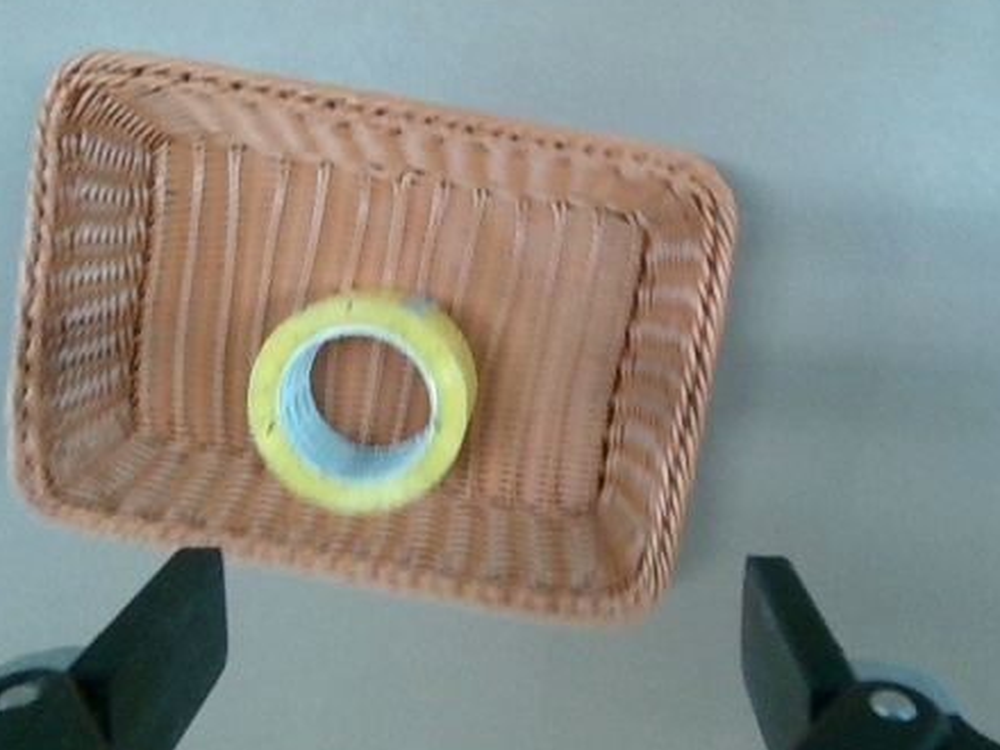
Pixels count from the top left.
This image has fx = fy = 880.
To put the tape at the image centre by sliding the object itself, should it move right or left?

right

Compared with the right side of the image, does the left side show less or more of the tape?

more

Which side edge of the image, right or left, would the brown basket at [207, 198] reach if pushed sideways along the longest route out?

right

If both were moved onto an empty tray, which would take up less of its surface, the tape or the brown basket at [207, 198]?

the tape

